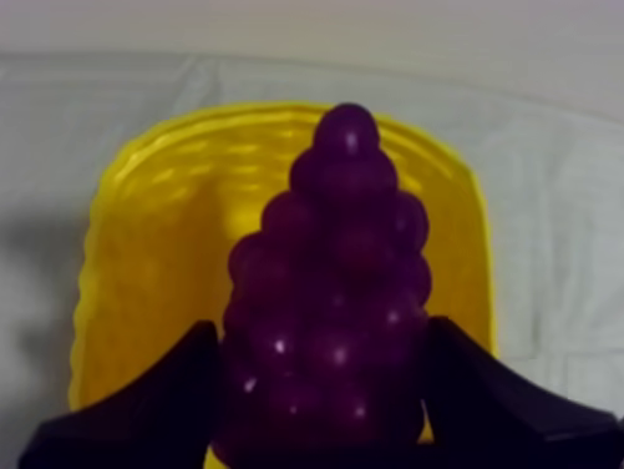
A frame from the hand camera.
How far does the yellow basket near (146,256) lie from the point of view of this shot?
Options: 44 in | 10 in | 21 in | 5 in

10 in

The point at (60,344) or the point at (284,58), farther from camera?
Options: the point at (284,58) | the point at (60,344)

the point at (284,58)

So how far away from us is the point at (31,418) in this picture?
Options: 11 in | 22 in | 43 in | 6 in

11 in

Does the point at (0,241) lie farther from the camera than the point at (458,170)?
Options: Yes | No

Yes

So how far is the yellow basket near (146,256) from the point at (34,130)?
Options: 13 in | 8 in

8 in

